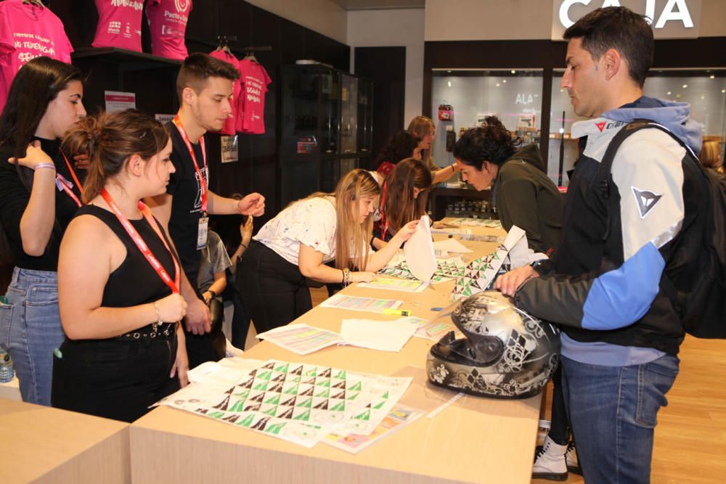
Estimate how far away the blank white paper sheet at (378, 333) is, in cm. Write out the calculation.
Opposite edges: (339, 334), (415, 333)
Physical size ≈ 27.8 cm
Apparent size = √((415 − 339)² + (334 − 333)²) = 76 px
Focal length ≈ 610 px
Distance from the camera = focal length × physical size / apparent size = 610 × 27.8 / 76 = 223.1 cm
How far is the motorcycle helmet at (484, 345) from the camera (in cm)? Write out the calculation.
Opposite edges: (427, 353), (560, 352)
Physical size ≈ 35.3 cm
Apparent size = √((560 − 427)² + (353 − 352)²) = 133 px
Distance from the camera = focal length × physical size / apparent size = 610 × 35.3 / 133 = 161.9 cm
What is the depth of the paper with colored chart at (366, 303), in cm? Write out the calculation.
Opposite edges: (325, 300), (398, 307)
Physical size ≈ 31.6 cm
Apparent size = √((398 − 325)² + (307 − 300)²) = 73 px
Distance from the camera = focal length × physical size / apparent size = 610 × 31.6 / 73 = 264.1 cm
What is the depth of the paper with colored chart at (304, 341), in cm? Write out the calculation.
Opposite edges: (257, 335), (341, 343)
Physical size ≈ 29.8 cm
Apparent size = √((341 − 257)² + (343 − 335)²) = 84 px
Distance from the camera = focal length × physical size / apparent size = 610 × 29.8 / 84 = 216.4 cm
